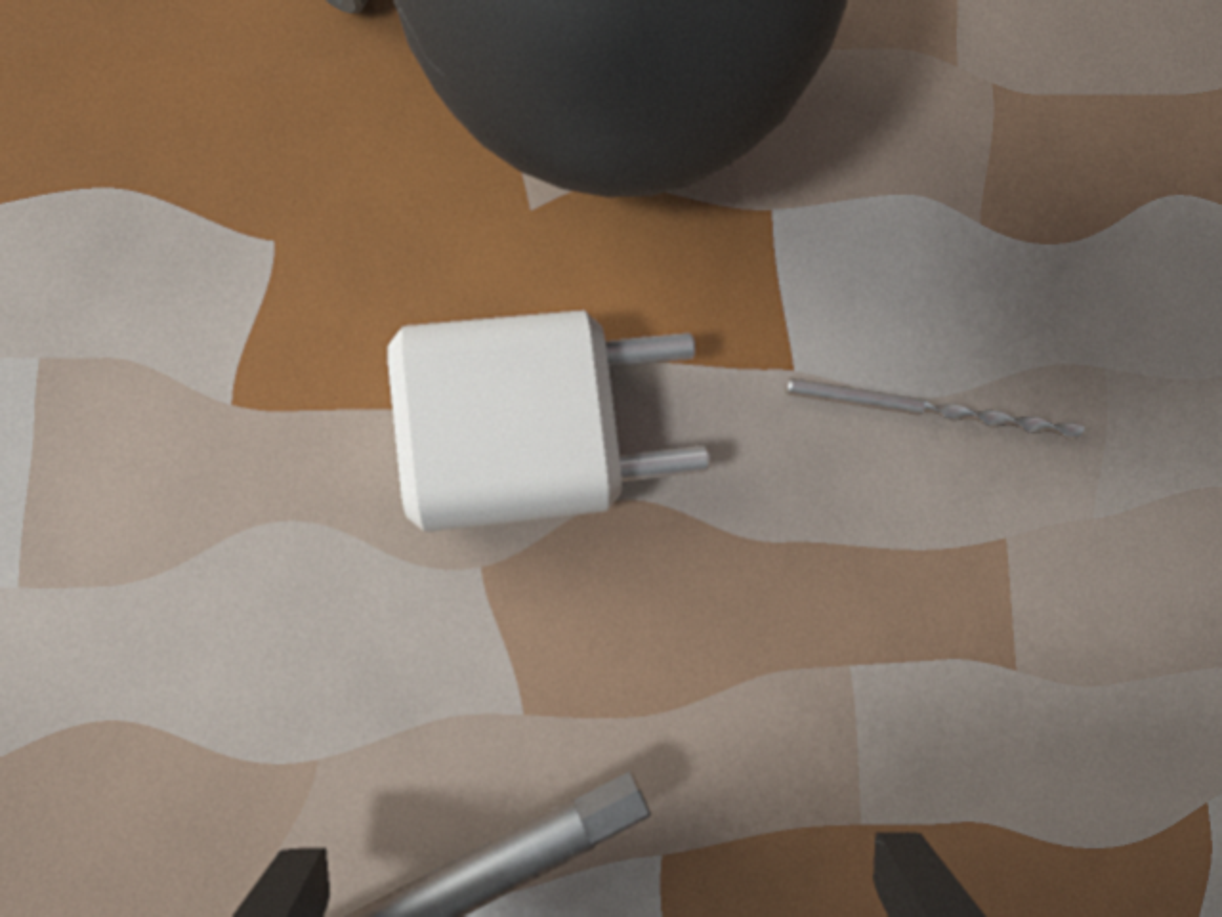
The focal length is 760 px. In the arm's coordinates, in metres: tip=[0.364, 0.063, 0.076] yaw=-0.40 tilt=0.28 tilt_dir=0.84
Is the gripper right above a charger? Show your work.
Charger: at (518, 419)
Where the gripper would land: (593, 818)
Gap right in the image ≈ -0.011 m
Gap up in the image ≈ 0.065 m
Image right, in the arm's axes = (cos(yaw), sin(yaw)) = (cos(-0.40), sin(-0.40)) = (0.921, -0.389)
Image up, in the arm's axes = (-sin(yaw), cos(yaw)) = (0.389, 0.921)
Move = gap right × image right + gap up × image up = -0.011 × (0.921, -0.389) + 0.065 × (0.389, 0.921) = (0.015, 0.064) m
Goal = tip + move = (0.364, 0.063) + (0.015, 0.064) = (0.379, 0.127) m
Distance to move = √(0.015² + 0.064²) = 0.066 m
Lined up (within 0.02 m)? 0.066 ≥ 0.02, so no
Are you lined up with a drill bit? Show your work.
Drill bit: at (923, 405)
Where the gripper would land: (593, 818)
Gap right in the image ≈ 0.061 m
Gap up in the image ≈ 0.069 m
Image right, in the arm's axes = (cos(yaw), sin(yaw)) = (cos(-0.40), sin(-0.40)) = (0.921, -0.389)
Image up, in the arm's axes = (-sin(yaw), cos(yaw)) = (0.389, 0.921)
Move = gap right × image right + gap up × image up = 0.061 × (0.921, -0.389) + 0.069 × (0.389, 0.921) = (0.083, 0.040) m
Goal = tip + move = (0.364, 0.063) + (0.083, 0.040) = (0.447, 0.103) m
Distance to move = √(0.083² + 0.040²) = 0.092 m
Lined up (within 0.02 m)? 0.092 ≥ 0.02, so no
